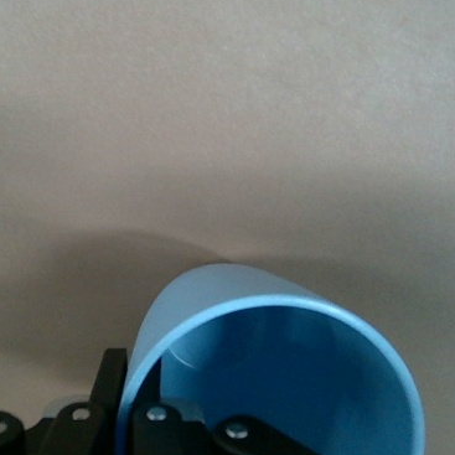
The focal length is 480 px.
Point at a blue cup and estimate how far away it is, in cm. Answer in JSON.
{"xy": [249, 345], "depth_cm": 21.7}
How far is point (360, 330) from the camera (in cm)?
12.3
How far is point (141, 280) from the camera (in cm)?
21.5
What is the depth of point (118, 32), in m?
0.19
